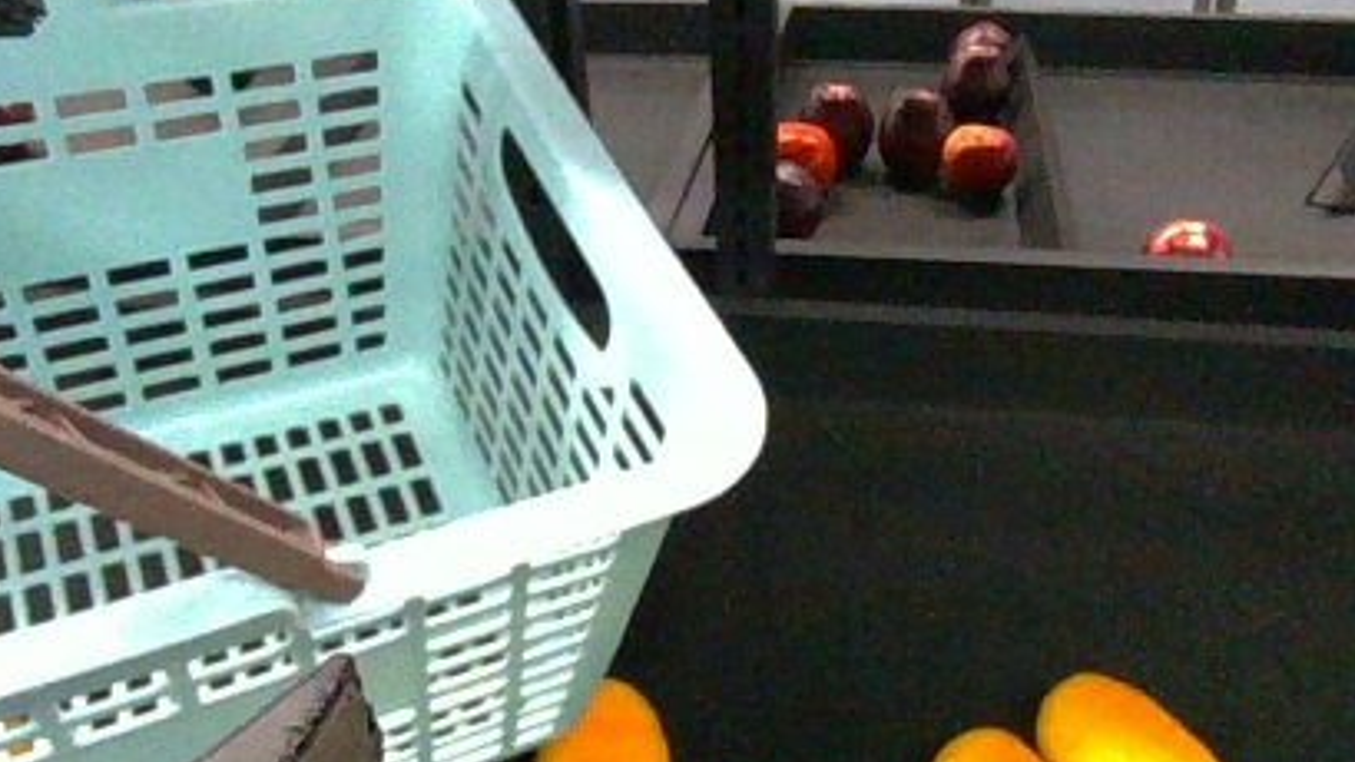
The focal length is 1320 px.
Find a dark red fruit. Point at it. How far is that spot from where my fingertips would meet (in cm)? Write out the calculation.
Where the fingertips would meet: at (880, 689), depth ≈ 10.0 cm
Dark red fruit: at (919, 120), depth ≈ 118.6 cm
Forward = object depth − fingertip depth = 118.6 − 10.0 = 108.6 cm
Right of the fingertips ≈ 12.0 cm
Down from the fingertips ≈ -26.7 cm
Straight-line distance = √(forward² + right² + down²) = √(108.6² + 12.0² + (-26.7)²) = 112.5 cm
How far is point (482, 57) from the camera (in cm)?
48.4
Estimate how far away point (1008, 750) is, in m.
0.63
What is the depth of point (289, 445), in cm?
55.2
